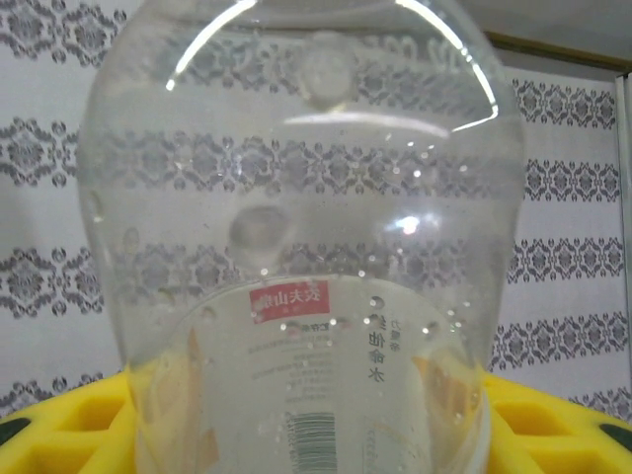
Prompt: Work out how far the patterned wall at 50,179 is from the camera's viewpoint. Give it in centimetres.
Response: Approximately 40.6 centimeters

Prompt: how far away is the spot at pixel 44,309 from the camera in this shot
Give it in centimetres.
Response: Approximately 39.8 centimeters

Prompt: The spot at pixel 530,231 — depth? Give it in centimetres.
Response: Approximately 63.5 centimeters

Prompt: How far off is the spot at pixel 604,323 from whoever took this picture? Give it in centimetres.
Response: Approximately 68.0 centimeters

